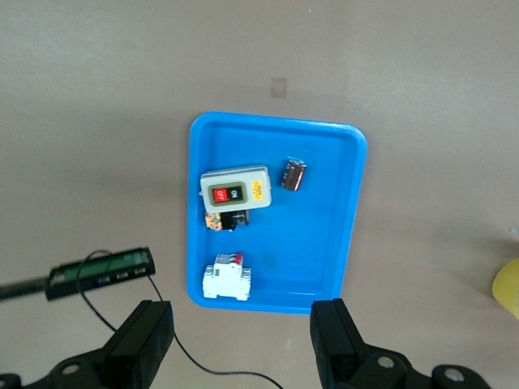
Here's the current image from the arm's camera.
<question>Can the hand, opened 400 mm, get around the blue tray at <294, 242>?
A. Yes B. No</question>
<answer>A.</answer>
